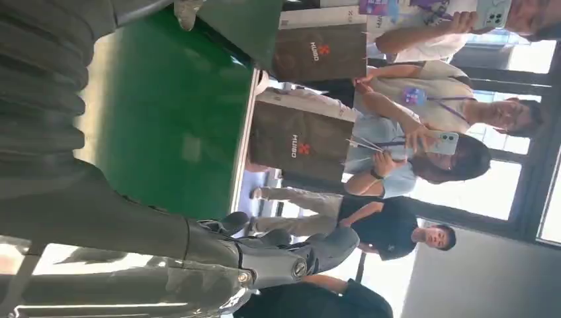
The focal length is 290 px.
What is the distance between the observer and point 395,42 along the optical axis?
97.4cm

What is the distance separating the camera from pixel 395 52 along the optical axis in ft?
3.256

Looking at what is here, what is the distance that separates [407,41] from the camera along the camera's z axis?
0.948 meters

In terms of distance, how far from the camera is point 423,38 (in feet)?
3.004

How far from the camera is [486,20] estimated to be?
0.775 metres

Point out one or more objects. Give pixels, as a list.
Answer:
- conveyor belt (171,112)

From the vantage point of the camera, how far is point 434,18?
92.0 cm

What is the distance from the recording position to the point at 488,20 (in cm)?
77.3
